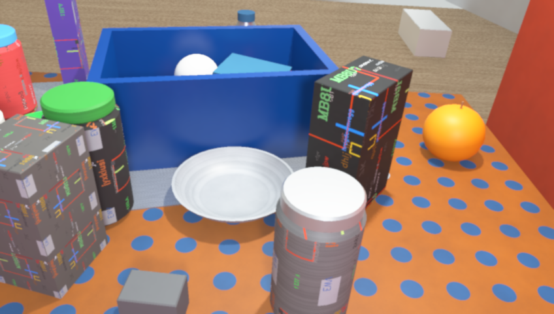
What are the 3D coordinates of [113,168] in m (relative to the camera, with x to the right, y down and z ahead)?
(-0.163, 0.011, 0.437)

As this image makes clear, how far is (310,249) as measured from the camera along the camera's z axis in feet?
1.037

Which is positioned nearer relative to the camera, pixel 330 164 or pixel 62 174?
pixel 62 174

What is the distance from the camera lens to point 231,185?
53.4cm

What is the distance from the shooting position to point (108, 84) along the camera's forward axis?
0.487 metres

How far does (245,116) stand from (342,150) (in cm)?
15.7

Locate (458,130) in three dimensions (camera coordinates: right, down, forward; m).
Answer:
(0.235, -0.034, 0.569)

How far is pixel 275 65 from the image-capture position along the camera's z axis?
0.647m

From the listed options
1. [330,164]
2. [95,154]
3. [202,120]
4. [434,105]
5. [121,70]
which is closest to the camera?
[95,154]

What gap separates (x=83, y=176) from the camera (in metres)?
0.388

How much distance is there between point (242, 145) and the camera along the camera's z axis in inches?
22.47

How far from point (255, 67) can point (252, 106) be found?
0.105m

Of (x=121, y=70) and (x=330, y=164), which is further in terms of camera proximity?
(x=121, y=70)

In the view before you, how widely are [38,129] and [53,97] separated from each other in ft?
0.167

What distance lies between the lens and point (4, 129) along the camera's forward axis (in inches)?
14.35

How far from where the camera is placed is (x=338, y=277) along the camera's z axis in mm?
335

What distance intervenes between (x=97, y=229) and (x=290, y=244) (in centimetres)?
21.0

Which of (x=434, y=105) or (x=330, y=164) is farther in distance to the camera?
(x=434, y=105)

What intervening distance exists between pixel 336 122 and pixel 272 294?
17.2 cm

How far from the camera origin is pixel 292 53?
0.715 metres

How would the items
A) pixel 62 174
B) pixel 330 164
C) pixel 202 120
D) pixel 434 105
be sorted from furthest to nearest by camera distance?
1. pixel 434 105
2. pixel 202 120
3. pixel 330 164
4. pixel 62 174

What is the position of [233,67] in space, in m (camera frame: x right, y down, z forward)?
(-0.060, -0.125, 0.612)

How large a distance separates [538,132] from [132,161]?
60.8cm
